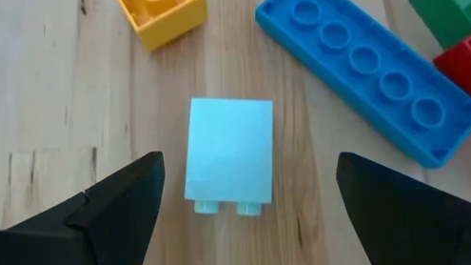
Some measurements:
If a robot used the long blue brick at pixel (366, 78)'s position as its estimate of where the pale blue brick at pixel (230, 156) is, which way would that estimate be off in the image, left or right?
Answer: Right.
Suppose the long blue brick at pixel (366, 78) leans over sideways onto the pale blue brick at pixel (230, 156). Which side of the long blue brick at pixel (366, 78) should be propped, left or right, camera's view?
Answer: Left.
